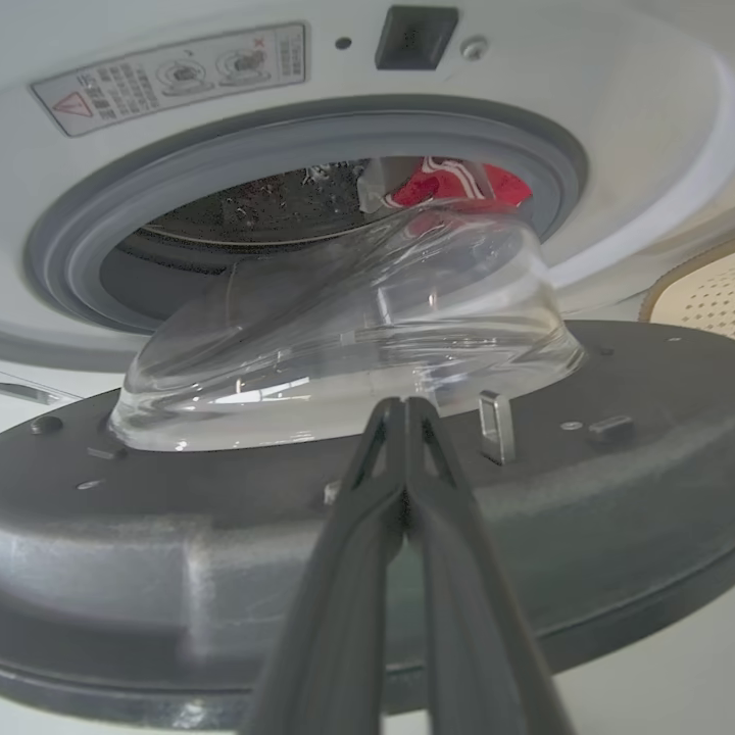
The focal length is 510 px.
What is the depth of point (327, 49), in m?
0.136
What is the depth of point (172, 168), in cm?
17.7
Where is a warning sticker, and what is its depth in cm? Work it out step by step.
Pixel: (165, 78)
Endpoints: (46, 109), (304, 47)
Apparent span = √((304 - 46)² + (109 - 47)²) = 265 px
Real span ≈ 7.6 cm
Depth = focal length · real span / apparent span = 510 · 7.6 / 265 = 14.6 cm
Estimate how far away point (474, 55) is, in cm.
14.4
